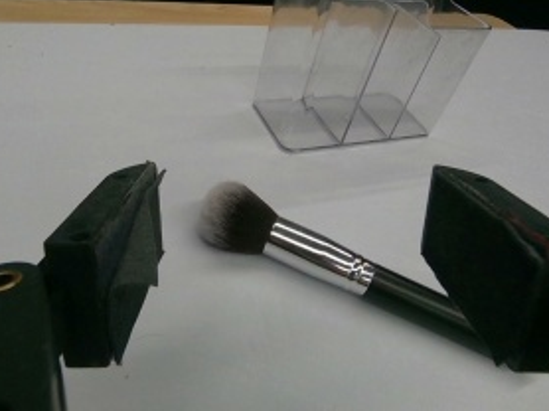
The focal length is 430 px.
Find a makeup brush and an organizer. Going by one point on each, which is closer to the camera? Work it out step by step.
Makeup brush: pixel (243, 228), depth ≈ 20.2 cm
Organizer: pixel (374, 40), depth ≈ 23.4 cm
Comparison: 20.2 < 23.4
Closer to the camera: makeup brush
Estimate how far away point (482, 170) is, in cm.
30.7
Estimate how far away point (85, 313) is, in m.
0.070
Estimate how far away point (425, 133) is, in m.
0.319
